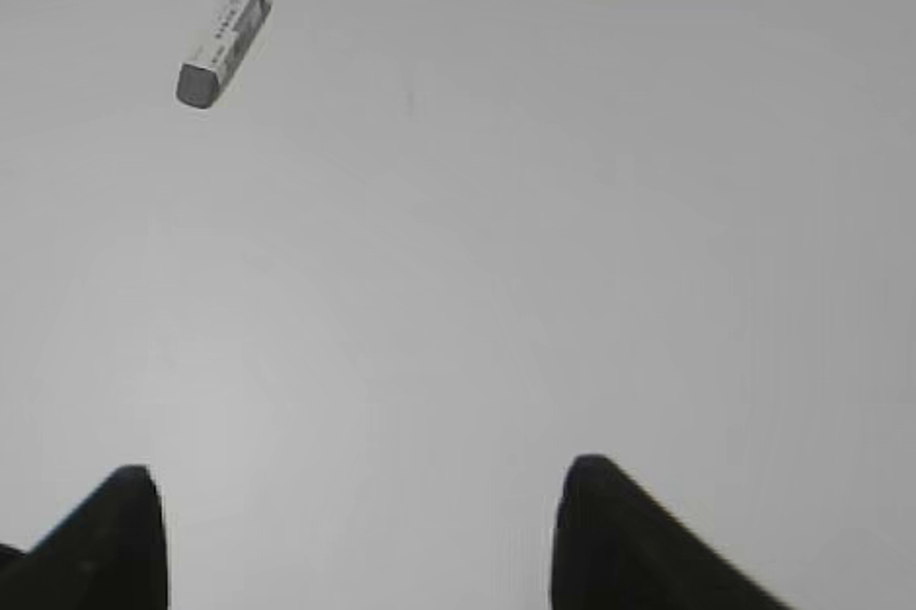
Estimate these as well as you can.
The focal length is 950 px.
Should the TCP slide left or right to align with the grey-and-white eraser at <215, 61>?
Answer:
left
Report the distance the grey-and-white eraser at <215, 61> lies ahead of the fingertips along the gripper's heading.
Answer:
31.9 cm
